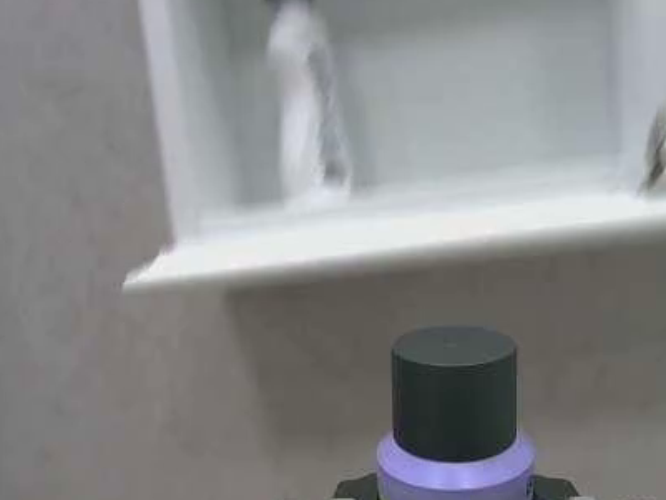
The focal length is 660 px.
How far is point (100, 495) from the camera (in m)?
0.494
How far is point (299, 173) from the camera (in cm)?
39.1
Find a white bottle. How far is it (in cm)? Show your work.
Pixel: (301, 105)
Endpoints: (278, 88), (336, 81)
Apparent size = sqrt((336 - 278)^2 + (88 - 81)^2) = 58 px
Real size: about 3.4 cm
Depth = focal length * real size / apparent size = 660 * 3.4 / 58 = 38.7 cm
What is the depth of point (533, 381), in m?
0.448
